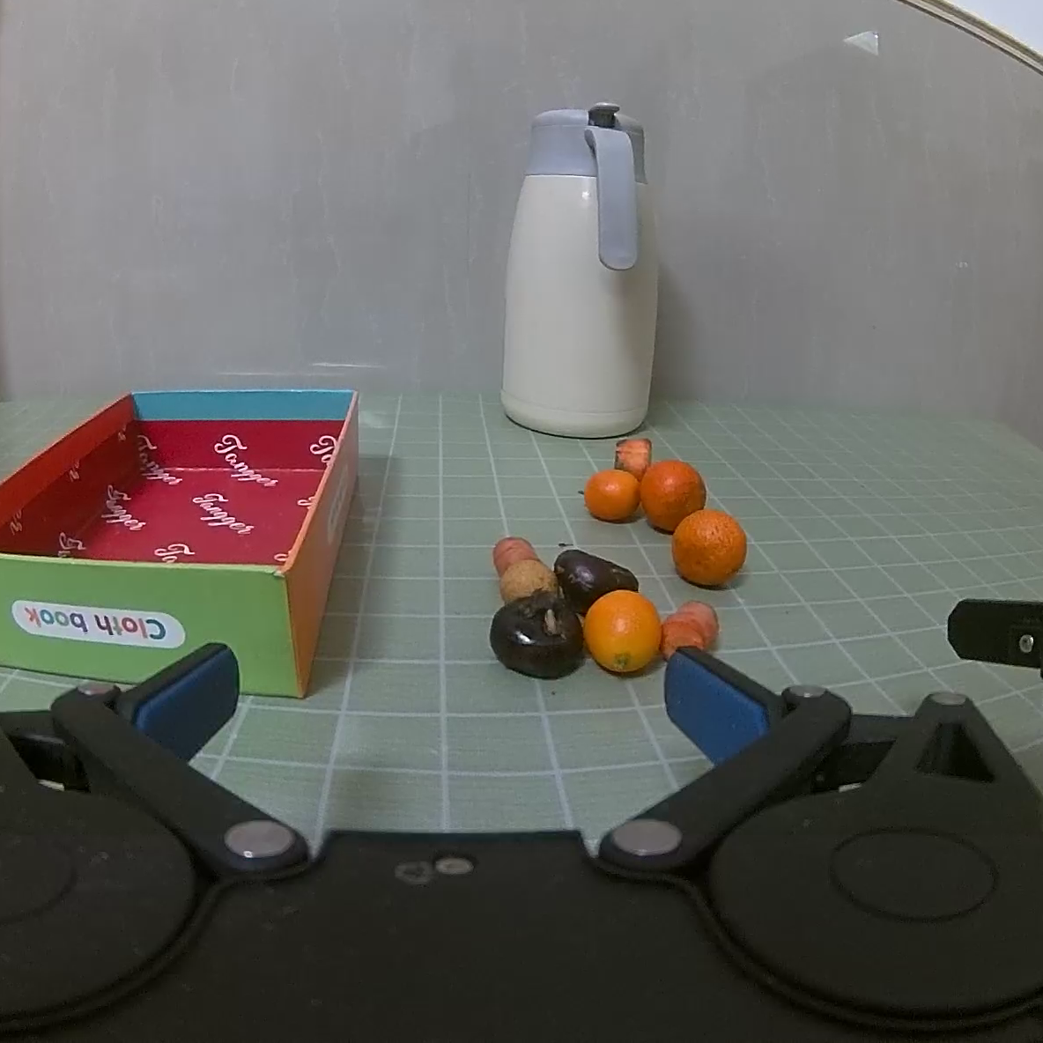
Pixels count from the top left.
[request] Determine which object is narrower in real life: the orange seen at [620, 623] or the jug.
[reply] the orange
[request] What 3D move in camera directions (left/right, up/down, forward/back) takes the box seen at [185, 520] to the position of the jug seen at [581, 269]?
[reply] right: 254 mm, up: 183 mm, forward: 100 mm
[request] Going by the photo, to move the orange seen at [620, 623] to where the box seen at [185, 520] is, would you go right or left?
[reply] left
[request] To put the orange seen at [620, 623] at the jug, which way in the frame must it move? Answer with up or down.
[reply] up
[request] The orange seen at [620, 623] is staying where it is; to get the box seen at [185, 520] there, must it go farther from the camera or closer to it?
[reply] closer
